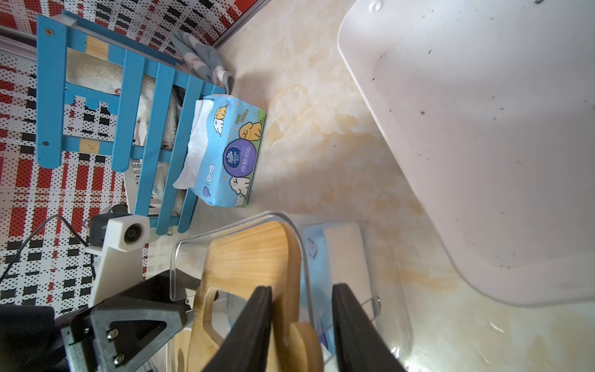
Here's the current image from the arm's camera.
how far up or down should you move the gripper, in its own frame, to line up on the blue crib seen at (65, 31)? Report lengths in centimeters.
up: 12.5 cm
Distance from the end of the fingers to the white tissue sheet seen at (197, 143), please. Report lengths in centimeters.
~28.5 cm
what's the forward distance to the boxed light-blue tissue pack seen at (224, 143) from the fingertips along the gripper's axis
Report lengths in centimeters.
~19.6 cm
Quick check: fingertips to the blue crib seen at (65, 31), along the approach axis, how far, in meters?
~0.212 m
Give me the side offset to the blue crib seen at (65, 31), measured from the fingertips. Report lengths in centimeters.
left: 26.4 cm
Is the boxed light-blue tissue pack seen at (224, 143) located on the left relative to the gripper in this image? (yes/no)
yes
